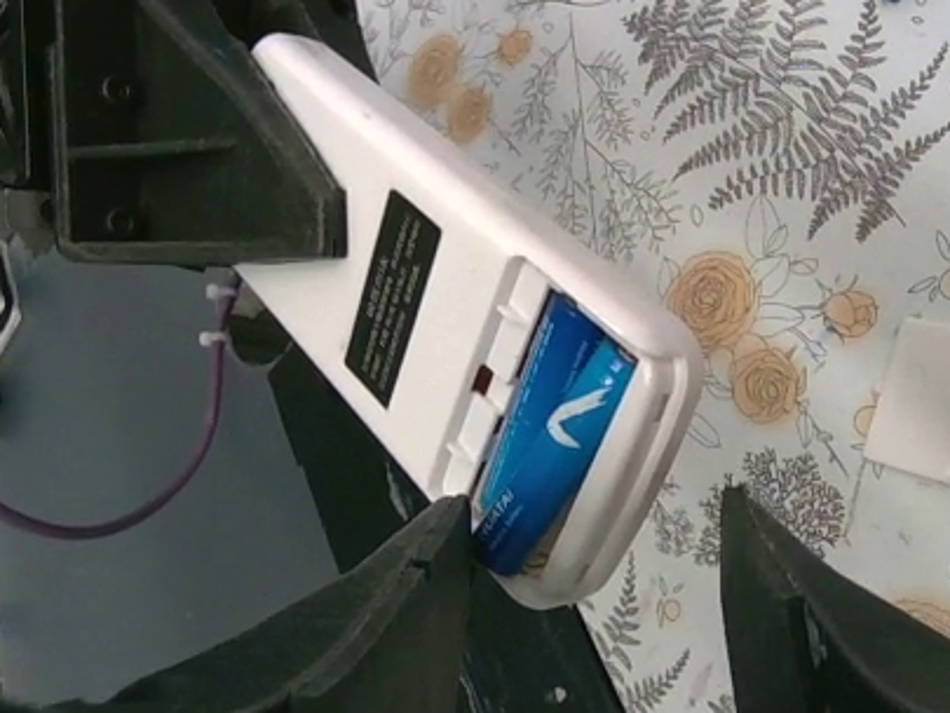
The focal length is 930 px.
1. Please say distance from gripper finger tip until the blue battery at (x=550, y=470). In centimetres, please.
Around 1.2 centimetres, I'd say.
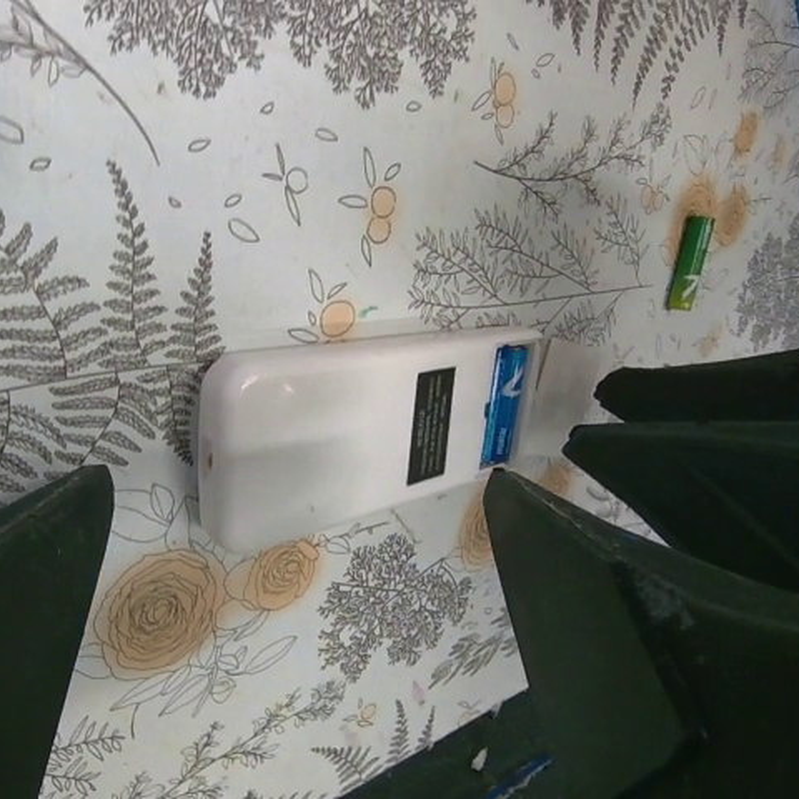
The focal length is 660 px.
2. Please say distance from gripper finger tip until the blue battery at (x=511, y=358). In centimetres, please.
Around 11.0 centimetres, I'd say.
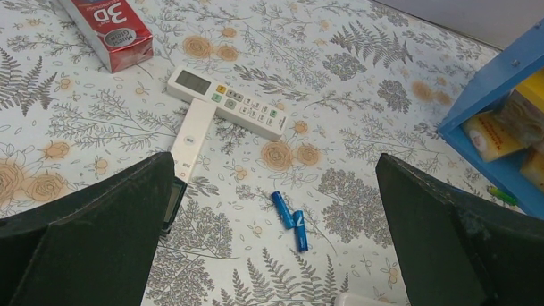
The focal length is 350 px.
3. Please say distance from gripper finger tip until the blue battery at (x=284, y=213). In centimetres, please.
Around 24.6 centimetres, I'd say.
